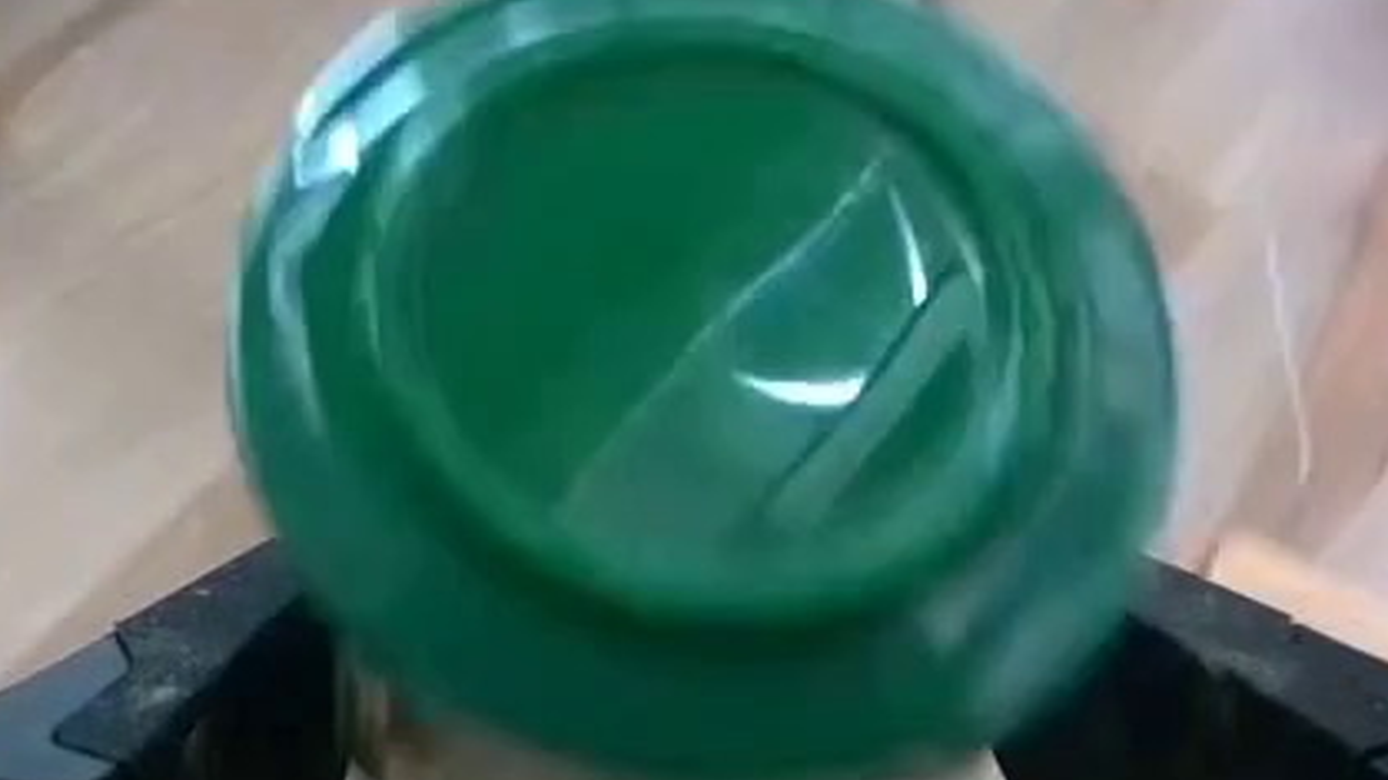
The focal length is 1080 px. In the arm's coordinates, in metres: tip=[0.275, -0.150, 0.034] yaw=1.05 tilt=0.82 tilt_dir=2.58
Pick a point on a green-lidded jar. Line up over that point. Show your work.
Green-lidded jar: at (705, 373)
Going straight down, the gripper lands at: (648, 536)
Gap right in the picture ≈ -0.001 m
Gap up in the picture ≈ -0.003 m
Picture right, in the arm's axes = (cos(yaw), sin(yaw)) = (cos(1.05), sin(1.05)) = (0.498, 0.867)
Picture up, in the arm's axes = (-sin(yaw), cos(yaw)) = (-0.867, 0.498)
Move = gap right · picture right + gap up · picture up = -0.001 · (0.498, 0.867) + (-0.003) · (-0.867, 0.498) = (0.002, -0.002) m
Goal = tip + move = (0.275, -0.150) + (0.002, -0.002) = (0.277, -0.152) m
Length of the move = √(0.002² + (-0.002)²) = 0.003 m
Lined up already (within 0.02 m)? 0.003 < 0.02, so yes
